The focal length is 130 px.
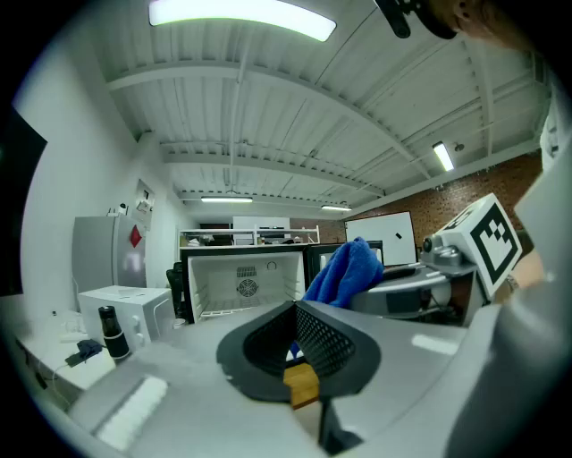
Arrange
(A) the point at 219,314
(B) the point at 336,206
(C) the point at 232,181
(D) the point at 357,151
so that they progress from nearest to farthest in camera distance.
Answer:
1. (A) the point at 219,314
2. (D) the point at 357,151
3. (C) the point at 232,181
4. (B) the point at 336,206

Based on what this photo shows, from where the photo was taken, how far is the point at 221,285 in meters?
0.545

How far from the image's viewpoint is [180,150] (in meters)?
1.700

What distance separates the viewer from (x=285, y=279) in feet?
2.039

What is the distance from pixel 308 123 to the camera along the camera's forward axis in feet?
5.215

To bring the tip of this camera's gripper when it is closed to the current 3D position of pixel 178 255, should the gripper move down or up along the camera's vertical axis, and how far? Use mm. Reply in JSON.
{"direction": "down", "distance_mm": 505}

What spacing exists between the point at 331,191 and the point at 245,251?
152.57 inches

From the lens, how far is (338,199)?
4202 millimetres

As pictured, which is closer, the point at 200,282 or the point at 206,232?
the point at 200,282

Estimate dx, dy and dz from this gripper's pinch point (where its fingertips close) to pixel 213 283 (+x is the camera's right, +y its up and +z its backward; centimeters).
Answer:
(-35.7, -17.3, -42.3)

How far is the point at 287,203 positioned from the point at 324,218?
4.801 feet

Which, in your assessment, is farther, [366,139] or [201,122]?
[366,139]

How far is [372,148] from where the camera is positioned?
2.020m

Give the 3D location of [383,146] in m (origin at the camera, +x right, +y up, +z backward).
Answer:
(1.666, 1.560, -1.906)

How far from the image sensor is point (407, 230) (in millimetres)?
1801

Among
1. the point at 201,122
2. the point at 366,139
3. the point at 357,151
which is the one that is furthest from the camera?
the point at 357,151

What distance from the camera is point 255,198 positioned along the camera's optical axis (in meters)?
3.758

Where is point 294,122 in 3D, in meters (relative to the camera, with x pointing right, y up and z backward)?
(0.042, 1.526, -1.556)

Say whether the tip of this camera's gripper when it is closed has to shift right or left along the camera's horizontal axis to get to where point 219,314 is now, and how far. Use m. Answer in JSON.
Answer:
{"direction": "left", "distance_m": 0.250}

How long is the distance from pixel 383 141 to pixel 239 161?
100.65 inches

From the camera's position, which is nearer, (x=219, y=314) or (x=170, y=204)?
(x=219, y=314)

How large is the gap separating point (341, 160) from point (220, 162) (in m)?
2.295

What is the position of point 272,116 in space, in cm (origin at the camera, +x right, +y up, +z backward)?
(-25.4, 152.4, -144.3)

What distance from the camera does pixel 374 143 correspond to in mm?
1886

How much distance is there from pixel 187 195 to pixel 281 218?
9.443 ft

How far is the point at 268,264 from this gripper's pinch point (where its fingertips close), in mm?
556

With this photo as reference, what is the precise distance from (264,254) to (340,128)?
7.160ft
